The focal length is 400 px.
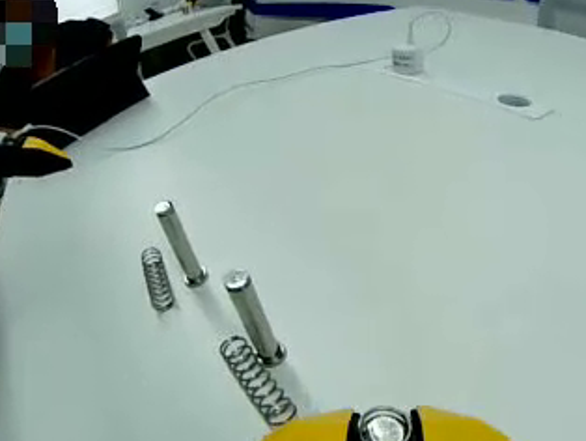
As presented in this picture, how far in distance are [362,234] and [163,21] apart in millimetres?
2767

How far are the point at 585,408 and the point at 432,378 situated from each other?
0.250 ft

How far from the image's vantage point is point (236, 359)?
7.69 inches

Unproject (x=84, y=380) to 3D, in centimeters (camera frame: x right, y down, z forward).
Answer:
(-13.3, 9.3, 20.3)

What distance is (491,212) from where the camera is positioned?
247 millimetres

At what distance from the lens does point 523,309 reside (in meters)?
0.18

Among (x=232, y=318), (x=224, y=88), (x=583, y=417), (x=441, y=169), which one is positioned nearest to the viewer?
(x=583, y=417)

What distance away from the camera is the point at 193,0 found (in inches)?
89.92

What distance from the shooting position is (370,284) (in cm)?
22.0

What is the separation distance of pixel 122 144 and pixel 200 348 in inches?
14.99

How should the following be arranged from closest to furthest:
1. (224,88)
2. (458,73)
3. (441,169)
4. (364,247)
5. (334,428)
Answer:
(334,428) < (364,247) < (441,169) < (458,73) < (224,88)

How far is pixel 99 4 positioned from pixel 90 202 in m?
4.44

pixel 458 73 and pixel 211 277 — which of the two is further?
pixel 458 73

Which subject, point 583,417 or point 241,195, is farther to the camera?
point 241,195

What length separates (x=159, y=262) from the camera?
0.26 meters

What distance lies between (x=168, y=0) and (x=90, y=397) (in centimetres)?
477.2

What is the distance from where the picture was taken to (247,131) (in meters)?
0.43

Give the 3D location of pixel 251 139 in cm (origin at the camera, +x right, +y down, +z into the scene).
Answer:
(-4.7, -8.6, 41.3)

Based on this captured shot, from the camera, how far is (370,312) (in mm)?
204

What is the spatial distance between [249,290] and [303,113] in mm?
323

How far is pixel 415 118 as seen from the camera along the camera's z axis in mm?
388

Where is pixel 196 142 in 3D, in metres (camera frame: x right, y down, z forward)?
(-0.113, -0.087, 0.437)

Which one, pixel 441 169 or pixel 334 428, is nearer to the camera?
pixel 334 428
